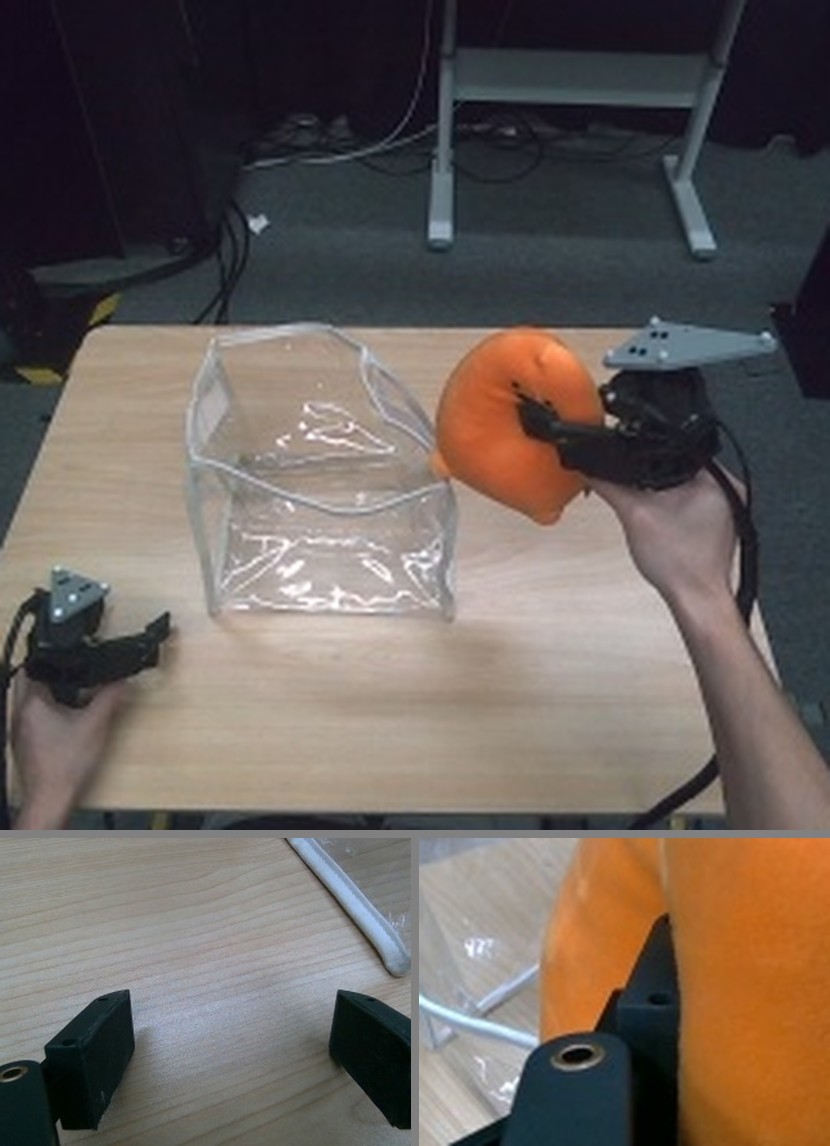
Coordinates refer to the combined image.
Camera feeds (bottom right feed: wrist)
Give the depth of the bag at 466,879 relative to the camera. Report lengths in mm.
Around 538 millimeters.

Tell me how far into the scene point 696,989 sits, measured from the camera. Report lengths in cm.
7.5 centimeters or so.

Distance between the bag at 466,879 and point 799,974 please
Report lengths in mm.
I get 502 millimeters.

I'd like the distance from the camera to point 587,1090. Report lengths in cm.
7.3 centimeters or so.

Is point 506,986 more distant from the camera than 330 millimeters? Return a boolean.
True

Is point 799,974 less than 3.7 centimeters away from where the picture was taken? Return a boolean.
False

